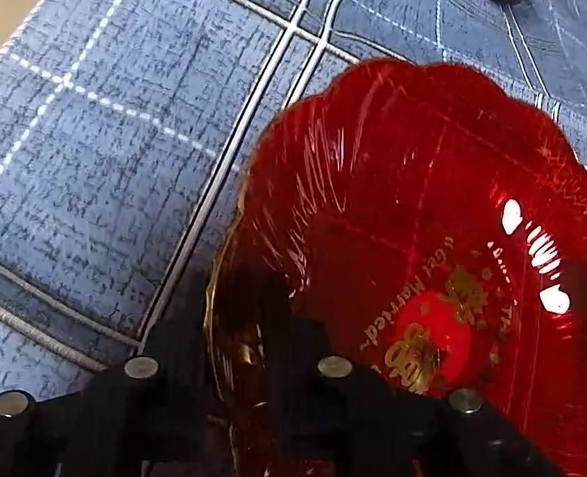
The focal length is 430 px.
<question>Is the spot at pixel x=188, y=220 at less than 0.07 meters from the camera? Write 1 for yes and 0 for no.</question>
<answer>0</answer>
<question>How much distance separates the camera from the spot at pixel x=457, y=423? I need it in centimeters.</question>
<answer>About 7.1 centimeters</answer>
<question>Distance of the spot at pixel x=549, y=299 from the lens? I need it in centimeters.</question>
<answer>About 17.9 centimeters</answer>
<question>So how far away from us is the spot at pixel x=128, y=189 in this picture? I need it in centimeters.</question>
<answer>About 13.4 centimeters</answer>
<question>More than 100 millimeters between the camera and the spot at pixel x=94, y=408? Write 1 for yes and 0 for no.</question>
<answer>0</answer>
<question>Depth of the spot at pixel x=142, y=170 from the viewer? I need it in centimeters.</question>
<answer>About 13.8 centimeters</answer>
